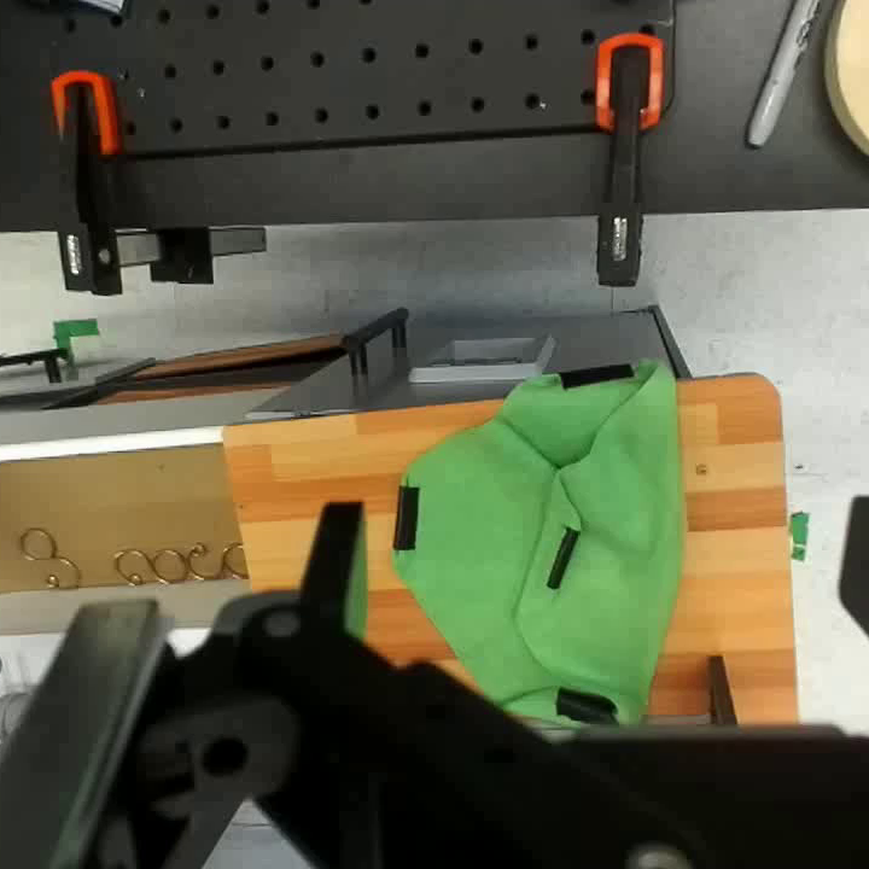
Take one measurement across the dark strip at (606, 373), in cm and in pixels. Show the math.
Actual size: about 4.7 cm
Edges: (562, 381), (632, 369)
Size in the image = sqrt((632 - 562)^2 + (381 - 369)^2) = 71 px
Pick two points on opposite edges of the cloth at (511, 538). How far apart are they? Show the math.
Actual size: about 19.1 cm
Edges: (398, 536), (682, 543)
Size in the image = sqrt((682 - 398)^2 + (543 - 536)^2) = 284 px
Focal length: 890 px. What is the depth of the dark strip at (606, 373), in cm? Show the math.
Depth = focal length * actual size / size in the image = 890 * 4.7 / 71 = 58.9 cm
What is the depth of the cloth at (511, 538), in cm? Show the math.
Depth = focal length * actual size / size in the image = 890 * 19.1 / 284 = 59.9 cm
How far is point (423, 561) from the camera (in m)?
0.62
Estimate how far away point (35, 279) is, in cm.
132.6
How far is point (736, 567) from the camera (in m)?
0.62
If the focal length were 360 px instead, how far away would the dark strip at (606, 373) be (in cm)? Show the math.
Depth = focal length * actual size / size in the image = 360 * 4.7 / 71 = 23.8 cm
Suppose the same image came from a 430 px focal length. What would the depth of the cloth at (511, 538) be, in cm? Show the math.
Depth = focal length * actual size / size in the image = 430 * 19.1 / 284 = 28.9 cm
